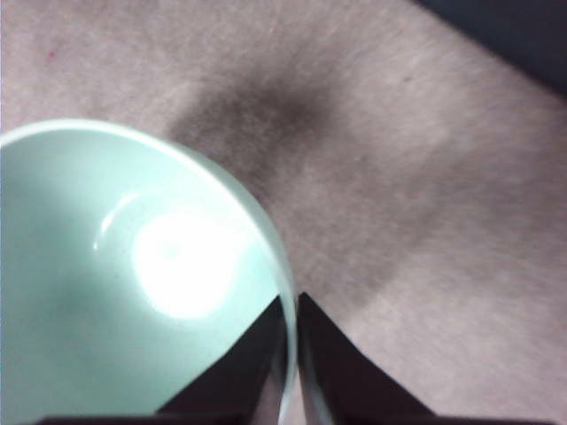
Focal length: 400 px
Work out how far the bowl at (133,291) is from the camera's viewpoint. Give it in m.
Around 0.17 metres.
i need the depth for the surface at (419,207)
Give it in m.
Around 0.17 metres.
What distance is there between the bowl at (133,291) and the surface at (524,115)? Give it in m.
Around 0.17 metres.
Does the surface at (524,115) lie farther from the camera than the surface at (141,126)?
Nope.
